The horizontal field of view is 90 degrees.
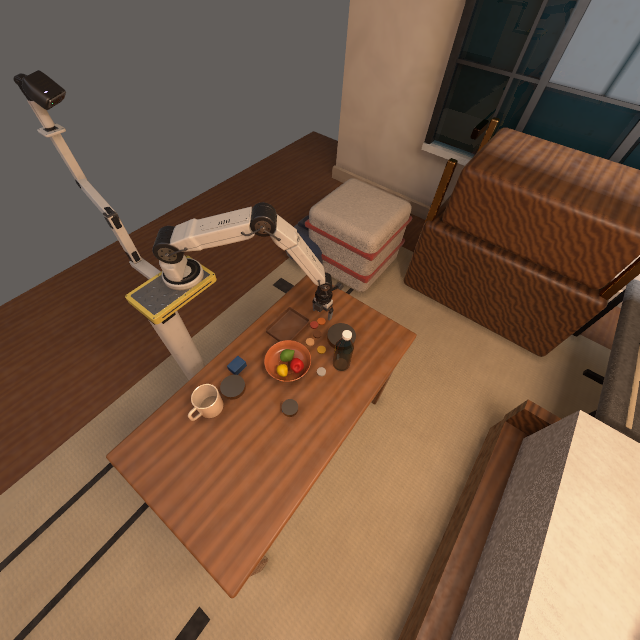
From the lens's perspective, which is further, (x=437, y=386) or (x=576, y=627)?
(x=437, y=386)

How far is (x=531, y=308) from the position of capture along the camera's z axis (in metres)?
1.978

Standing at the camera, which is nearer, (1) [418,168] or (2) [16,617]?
(2) [16,617]

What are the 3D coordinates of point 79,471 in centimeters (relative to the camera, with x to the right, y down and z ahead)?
(-124.9, 78.7, 166.0)

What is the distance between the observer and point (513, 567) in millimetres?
1084

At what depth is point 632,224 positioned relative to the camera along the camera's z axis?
4.895 feet

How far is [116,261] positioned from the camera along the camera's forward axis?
2555 millimetres

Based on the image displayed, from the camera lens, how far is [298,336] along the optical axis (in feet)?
4.459

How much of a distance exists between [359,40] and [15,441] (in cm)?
351.3

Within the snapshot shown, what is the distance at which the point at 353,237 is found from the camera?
2.090m

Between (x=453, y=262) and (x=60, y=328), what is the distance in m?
2.679

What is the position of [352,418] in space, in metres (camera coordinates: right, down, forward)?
(0.118, 0.358, 1.162)

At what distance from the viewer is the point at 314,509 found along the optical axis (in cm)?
160.5

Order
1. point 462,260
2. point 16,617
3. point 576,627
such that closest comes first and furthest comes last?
point 576,627
point 16,617
point 462,260

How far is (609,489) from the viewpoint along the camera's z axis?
111.5 cm

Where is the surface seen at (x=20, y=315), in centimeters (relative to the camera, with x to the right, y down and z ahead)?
(-207.8, -3.1, 221.7)

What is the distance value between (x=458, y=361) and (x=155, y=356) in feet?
6.557

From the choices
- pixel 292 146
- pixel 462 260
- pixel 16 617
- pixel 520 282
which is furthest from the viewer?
pixel 292 146

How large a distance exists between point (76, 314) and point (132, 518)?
1.457m

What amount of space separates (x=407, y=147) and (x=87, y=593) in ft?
11.466

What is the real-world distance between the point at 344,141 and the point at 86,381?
115.12 inches

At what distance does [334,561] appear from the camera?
1.486 m

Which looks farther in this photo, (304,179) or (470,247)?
(304,179)
